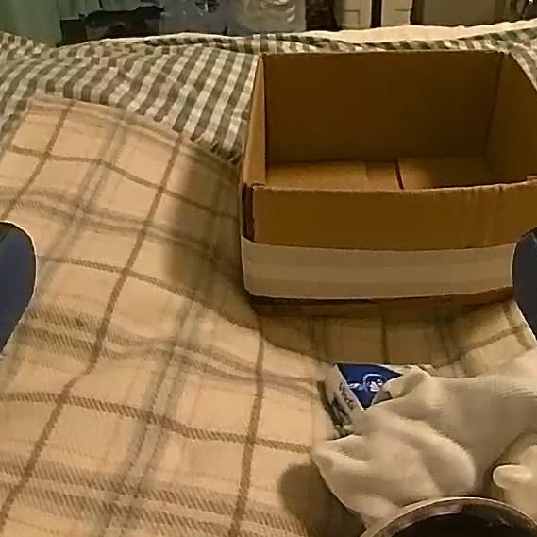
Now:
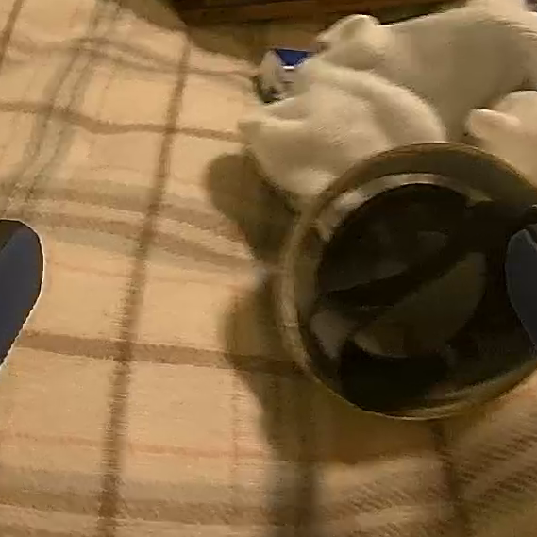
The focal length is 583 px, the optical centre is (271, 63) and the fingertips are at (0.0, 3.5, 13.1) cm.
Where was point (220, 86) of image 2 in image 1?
[292, 397]
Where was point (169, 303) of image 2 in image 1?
out of view
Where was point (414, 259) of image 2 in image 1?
out of view
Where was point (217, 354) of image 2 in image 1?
out of view
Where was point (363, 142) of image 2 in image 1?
[413, 480]
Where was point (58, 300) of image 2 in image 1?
out of view
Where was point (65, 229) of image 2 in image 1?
[167, 525]
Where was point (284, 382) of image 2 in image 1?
out of view
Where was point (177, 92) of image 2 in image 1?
[257, 404]
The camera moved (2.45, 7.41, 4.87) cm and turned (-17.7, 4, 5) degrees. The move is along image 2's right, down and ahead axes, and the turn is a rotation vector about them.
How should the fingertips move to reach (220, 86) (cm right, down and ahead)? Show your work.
Same point in image 1: (292, 397)
Lens distortion: too large to triangulate
Depth by eye ~ 26.3 cm
Right of the camera = (x - centre x) * depth / focal length = (220 - 271) * 26.3 / 583 = -2.3 cm
Down from the camera = (y - centre y) * depth / focal length = (86 - 63) * 26.3 / 583 = 1.0 cm
Offset = (right, down, depth) - fingertips = (-2.3, 1.0, 26.3) - (0.0, 3.5, 13.1) = (-2.3, -2.5, 13.2) cm
Between the fingers? no
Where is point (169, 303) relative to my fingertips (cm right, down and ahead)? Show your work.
Same point in image 1: out of view, so can't triangulate
Depth by eye ~ 16.1 cm
Right of the camera ~ -3.0 cm
Down from the camera ~ 7.1 cm
Offset = (right, down, depth) - fingertips = (-3.0, 7.1, 16.1) - (0.0, 3.5, 13.1) = (-3.0, 3.6, 3.0) cm
Between the fingers? no
